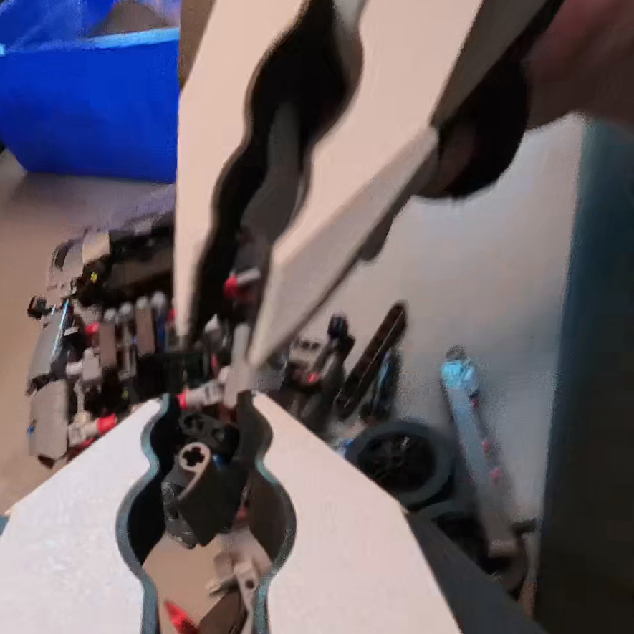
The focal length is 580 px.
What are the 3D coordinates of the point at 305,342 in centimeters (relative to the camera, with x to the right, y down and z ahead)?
(-0.8, 1.4, 29.0)

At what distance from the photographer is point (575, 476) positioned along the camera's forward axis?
0.703 ft

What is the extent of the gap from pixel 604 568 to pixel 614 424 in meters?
0.056

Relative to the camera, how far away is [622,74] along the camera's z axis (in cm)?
25.8

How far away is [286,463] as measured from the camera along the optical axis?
0.103 metres

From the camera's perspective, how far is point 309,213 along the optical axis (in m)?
0.144

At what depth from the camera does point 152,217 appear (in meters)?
0.343

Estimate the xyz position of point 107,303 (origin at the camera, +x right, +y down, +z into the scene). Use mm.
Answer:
(-121, -7, 325)

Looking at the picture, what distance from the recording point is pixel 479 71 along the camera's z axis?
14.7cm

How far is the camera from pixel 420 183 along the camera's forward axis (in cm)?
15.2

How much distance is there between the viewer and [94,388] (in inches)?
10.68

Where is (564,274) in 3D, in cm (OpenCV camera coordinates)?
(11.2, -1.4, 31.4)

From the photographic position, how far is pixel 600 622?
0.174 metres
